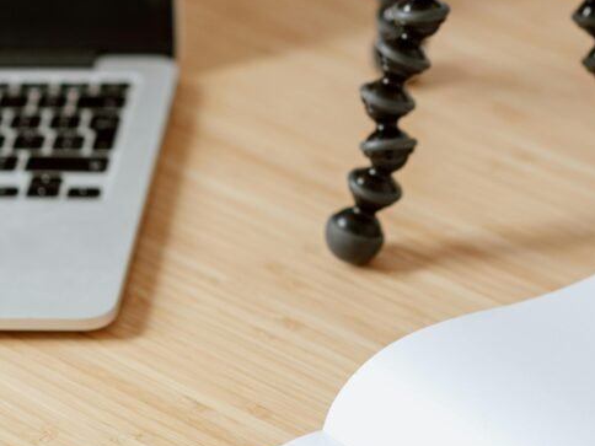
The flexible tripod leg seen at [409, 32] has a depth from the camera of 41.4 inches.
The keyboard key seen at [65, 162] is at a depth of 43.9 inches.
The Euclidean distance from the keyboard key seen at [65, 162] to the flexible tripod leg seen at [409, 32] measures 6.9 inches.
